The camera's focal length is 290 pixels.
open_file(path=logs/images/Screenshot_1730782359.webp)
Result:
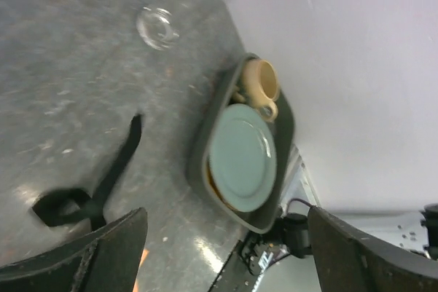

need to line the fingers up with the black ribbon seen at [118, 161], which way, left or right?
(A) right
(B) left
B
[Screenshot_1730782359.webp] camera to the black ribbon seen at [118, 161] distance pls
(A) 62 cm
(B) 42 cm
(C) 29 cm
B
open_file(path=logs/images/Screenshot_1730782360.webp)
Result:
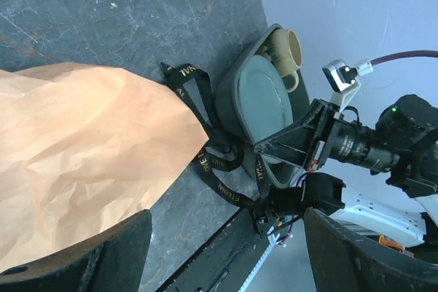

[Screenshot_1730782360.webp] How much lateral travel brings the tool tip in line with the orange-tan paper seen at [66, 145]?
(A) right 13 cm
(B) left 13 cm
B
